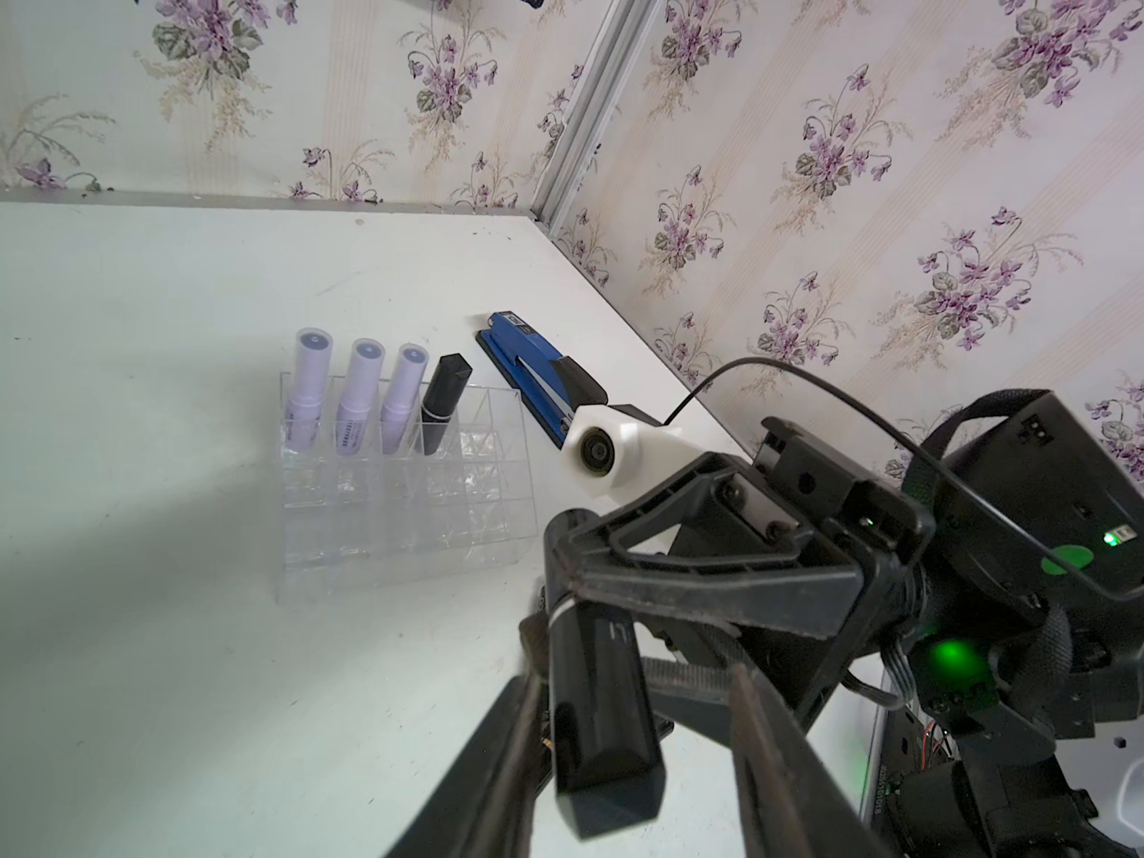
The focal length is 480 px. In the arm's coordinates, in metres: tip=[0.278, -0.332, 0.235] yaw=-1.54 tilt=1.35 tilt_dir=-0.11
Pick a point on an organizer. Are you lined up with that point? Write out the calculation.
Organizer: at (450, 523)
Where the gripper would land if it went straight down: (640, 695)
Gap right in the image ≈ -0.019 m
Gap up in the image ≈ 0.178 m
Image right, in the arm's axes = (cos(yaw), sin(yaw)) = (cos(-1.54), sin(-1.54)) = (0.031, -1.000)
Image up, in the arm's axes = (-sin(yaw), cos(yaw)) = (1.000, 0.031)
Move = gap right * image right + gap up * image up = -0.019 * (0.031, -1.000) + 0.178 * (1.000, 0.031) = (0.177, 0.025) m
Target = tip + move = (0.278, -0.332) + (0.177, 0.025) = (0.455, -0.307) m
Distance to move = sqrt(0.177^2 + 0.025^2) = 0.179 m
Lined up (within 0.02 m)? 0.179 >= 0.02, so no
